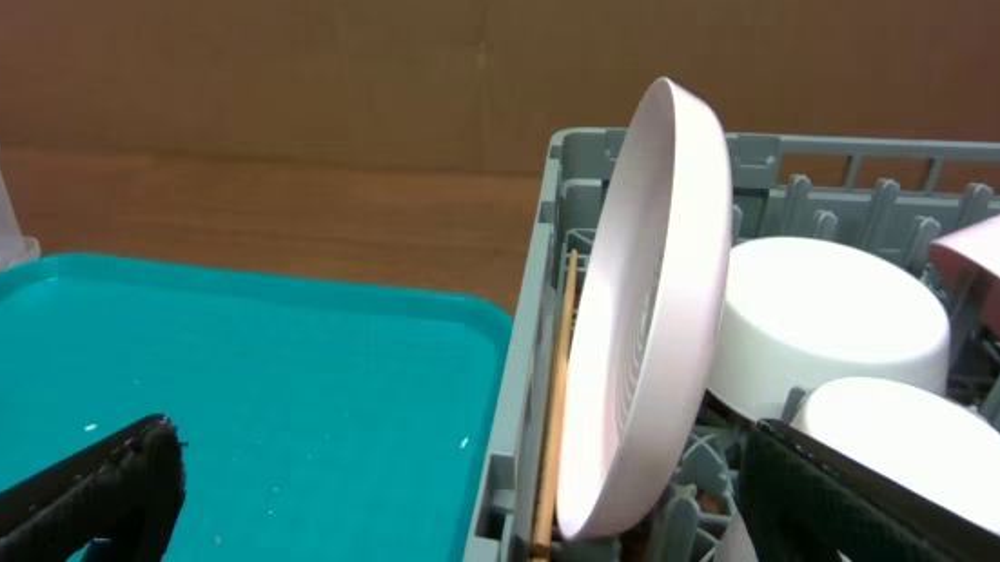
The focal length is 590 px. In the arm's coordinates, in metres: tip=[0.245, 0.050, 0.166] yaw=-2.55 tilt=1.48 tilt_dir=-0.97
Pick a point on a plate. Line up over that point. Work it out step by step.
Plate: pixel (676, 261)
Going straight down, the gripper lands: below the picture
Gap right in the picture ~ 0.051 m
Gap up in the picture ~ 0.053 m
Picture right, in the arm's axes = (cos(yaw), sin(yaw)) = (cos(-2.55), sin(-2.55)) = (-0.830, -0.558)
Picture up, in the arm's axes = (-sin(yaw), cos(yaw)) = (0.558, -0.830)
Move = gap right * picture right + gap up * picture up = 0.051 * (-0.830, -0.558) + 0.053 * (0.558, -0.830) = (-0.013, -0.072) m
Target = tip + move = (0.245, 0.050) + (-0.013, -0.072) = (0.232, -0.022) m
Length of the move = sqrt((-0.013)**2 + (-0.072)**2) = 0.073 m
Lined up before moving (within 0.02 m)? 0.073 >= 0.02, so no
